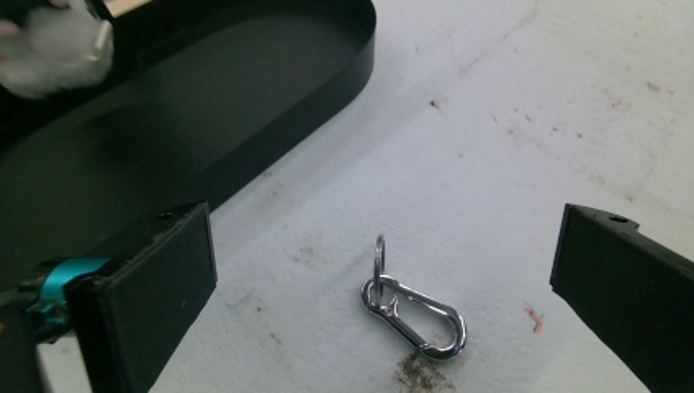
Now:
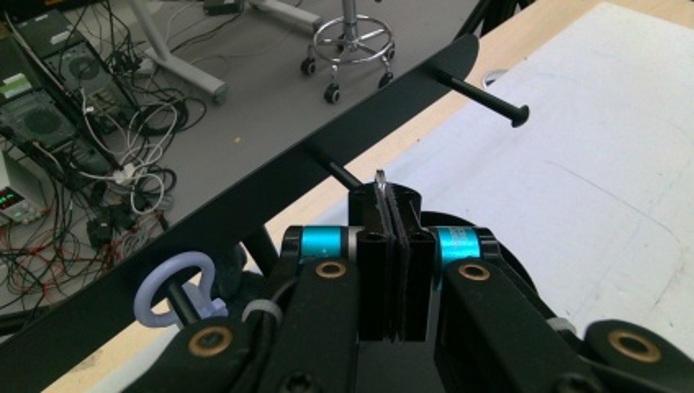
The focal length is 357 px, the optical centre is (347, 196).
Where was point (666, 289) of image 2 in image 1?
[516, 27]
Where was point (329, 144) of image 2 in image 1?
moved
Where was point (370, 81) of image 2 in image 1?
hidden
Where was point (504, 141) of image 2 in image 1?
out of view
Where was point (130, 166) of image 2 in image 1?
hidden
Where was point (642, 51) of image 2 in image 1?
out of view
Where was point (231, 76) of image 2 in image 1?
hidden
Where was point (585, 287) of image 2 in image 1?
[437, 30]
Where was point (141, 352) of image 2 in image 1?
out of view
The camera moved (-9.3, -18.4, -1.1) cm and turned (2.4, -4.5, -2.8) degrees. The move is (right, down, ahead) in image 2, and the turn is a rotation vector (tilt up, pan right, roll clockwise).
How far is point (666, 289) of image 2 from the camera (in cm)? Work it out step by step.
Match in image 1: (516, 27)
Lens distortion: small
With the camera's turn undone = (516, 27) rotated by (-2.4, 4.5, 2.8) degrees = (556, 48)
Shift in y = 48 - 289 = -241 px
Pixels from centre = 48 - 196 = -148 px
Depth = (focal length * move down - pixels from centre * move ahead) / shift = (357 * (-18.4) - (-148) * (-1.1)) / (-241) = (-6568.8 - 162.8) / (-241) = -6731.6 / (-241) = 27.9 cm
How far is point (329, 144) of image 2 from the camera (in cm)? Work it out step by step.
Match in image 1: it moved, so can't triangulate
Depth by eye: about 13.2 cm
